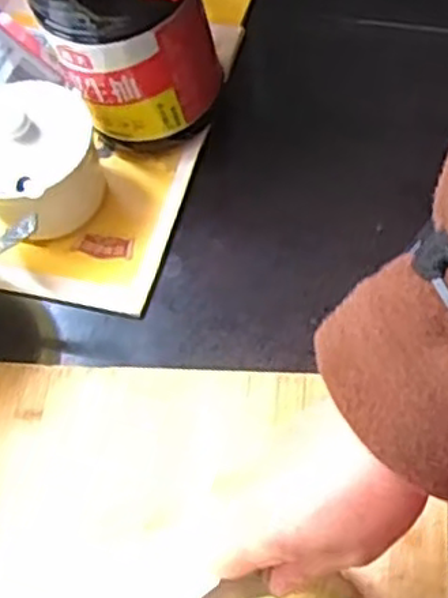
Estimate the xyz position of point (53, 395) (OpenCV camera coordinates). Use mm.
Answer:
(-112, 64, 553)

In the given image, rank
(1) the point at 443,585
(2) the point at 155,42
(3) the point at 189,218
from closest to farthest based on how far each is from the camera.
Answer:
(1) the point at 443,585, (2) the point at 155,42, (3) the point at 189,218

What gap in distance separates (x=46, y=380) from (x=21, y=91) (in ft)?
0.671

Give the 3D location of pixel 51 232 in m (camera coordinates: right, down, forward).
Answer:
(-0.127, -0.049, 0.627)

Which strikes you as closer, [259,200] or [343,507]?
[343,507]

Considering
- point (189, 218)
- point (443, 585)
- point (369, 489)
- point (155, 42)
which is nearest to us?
point (369, 489)

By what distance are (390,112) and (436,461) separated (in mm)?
414

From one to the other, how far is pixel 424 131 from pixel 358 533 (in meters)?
0.389

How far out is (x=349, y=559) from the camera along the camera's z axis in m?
0.356

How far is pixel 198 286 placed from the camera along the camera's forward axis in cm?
60.3

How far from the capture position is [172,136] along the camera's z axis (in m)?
0.643

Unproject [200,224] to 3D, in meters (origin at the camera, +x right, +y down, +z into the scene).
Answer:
(-0.017, -0.056, 0.631)

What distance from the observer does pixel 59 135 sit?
579 millimetres

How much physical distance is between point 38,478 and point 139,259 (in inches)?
6.77

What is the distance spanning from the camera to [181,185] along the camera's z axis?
2.066 feet

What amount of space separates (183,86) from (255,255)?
13.0cm

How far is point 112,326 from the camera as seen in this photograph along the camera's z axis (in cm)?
60.0

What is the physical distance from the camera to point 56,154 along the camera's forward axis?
56.9 cm

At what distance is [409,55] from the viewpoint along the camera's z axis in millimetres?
679

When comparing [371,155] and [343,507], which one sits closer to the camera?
[343,507]

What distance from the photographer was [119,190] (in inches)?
25.38

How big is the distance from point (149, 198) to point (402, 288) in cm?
33.0

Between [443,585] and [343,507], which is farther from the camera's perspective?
[443,585]
